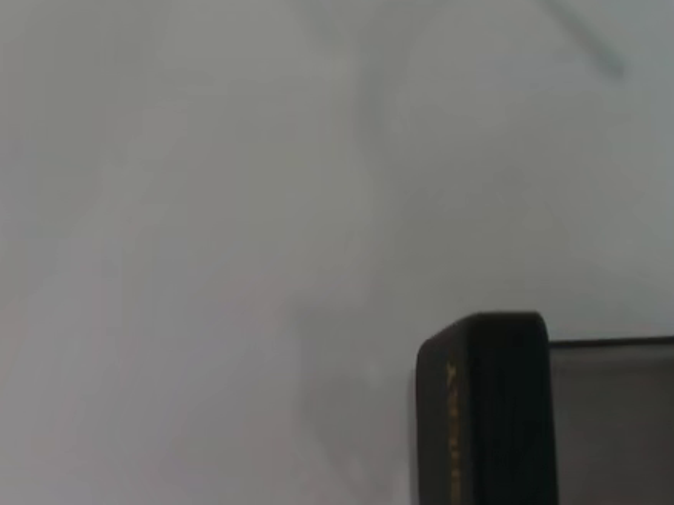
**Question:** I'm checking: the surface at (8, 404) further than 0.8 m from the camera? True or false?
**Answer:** False

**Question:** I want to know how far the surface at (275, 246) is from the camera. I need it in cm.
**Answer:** 30.6 cm

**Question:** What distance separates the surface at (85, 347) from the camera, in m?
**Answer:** 0.320 m

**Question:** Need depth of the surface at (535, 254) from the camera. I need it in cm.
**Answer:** 27.8 cm

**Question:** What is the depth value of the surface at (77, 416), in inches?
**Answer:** 12.4 in

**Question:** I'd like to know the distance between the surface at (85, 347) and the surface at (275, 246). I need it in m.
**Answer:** 0.077 m

